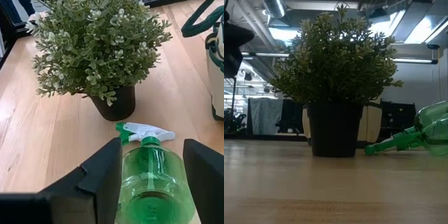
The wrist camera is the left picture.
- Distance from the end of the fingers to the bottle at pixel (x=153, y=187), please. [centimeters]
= 10.6
